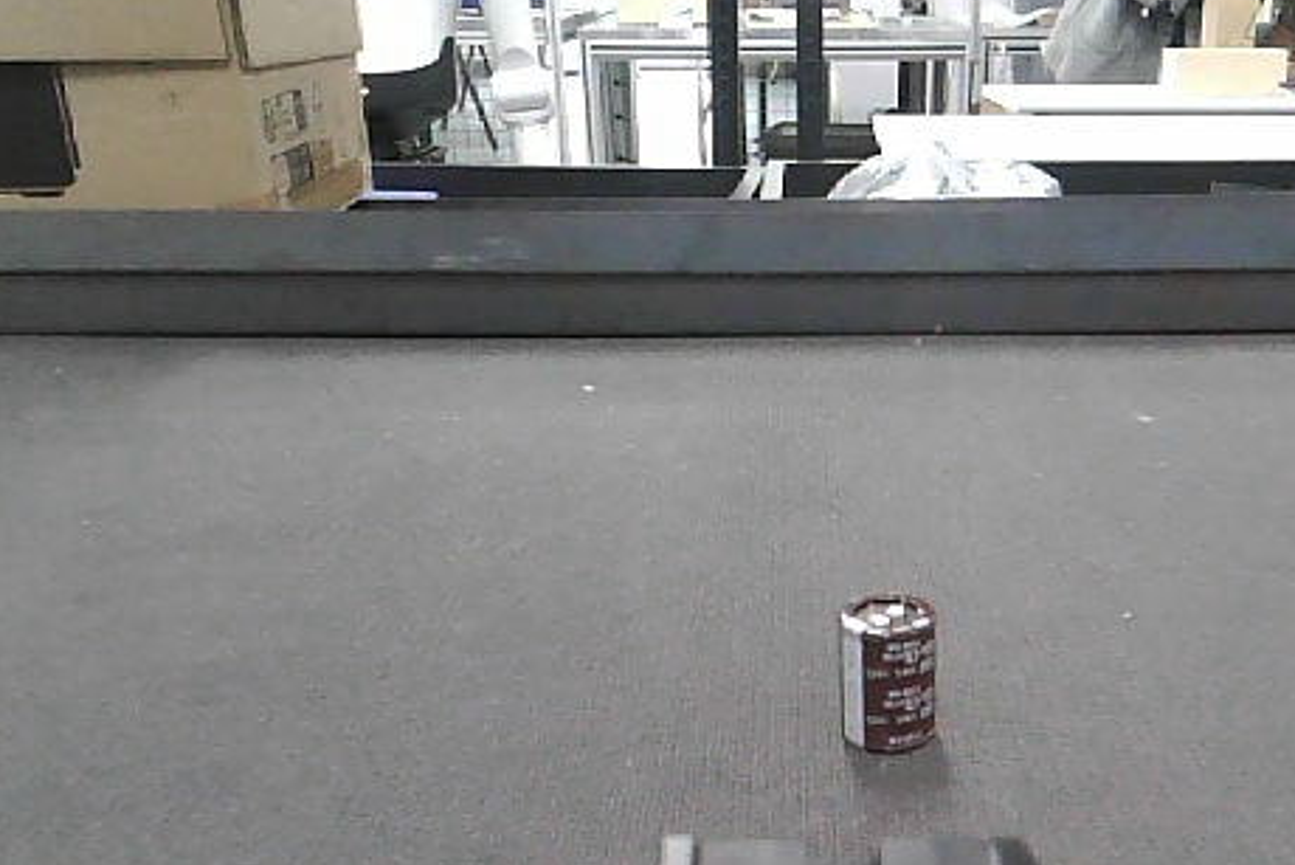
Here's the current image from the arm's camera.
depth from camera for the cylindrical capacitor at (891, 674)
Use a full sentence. In camera coordinates, the cylindrical capacitor at (891, 674) has a depth of 41.9 centimetres.
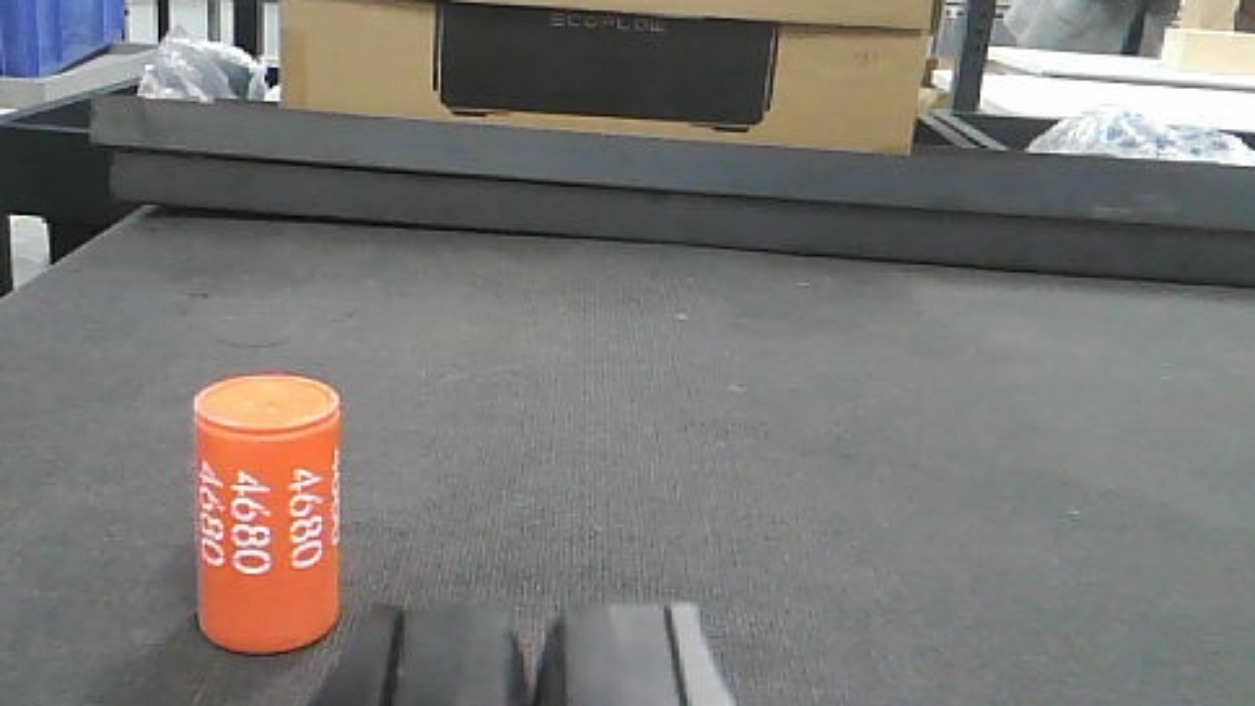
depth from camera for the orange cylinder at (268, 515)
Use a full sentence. In camera coordinates, the orange cylinder at (268, 515) has a depth of 40.2 centimetres.
